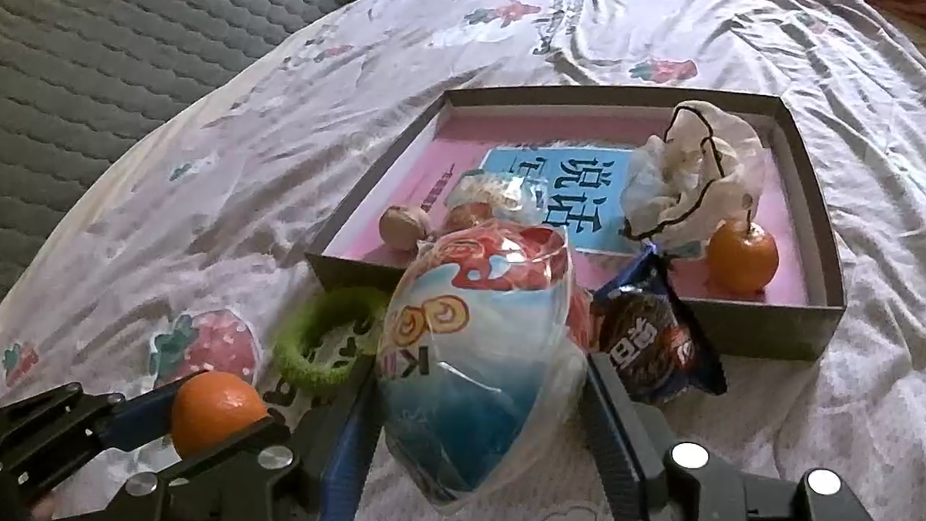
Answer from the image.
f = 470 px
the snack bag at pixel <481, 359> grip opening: 0.044 metres
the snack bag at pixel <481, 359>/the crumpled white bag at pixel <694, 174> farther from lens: the crumpled white bag
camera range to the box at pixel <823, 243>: 0.210 metres
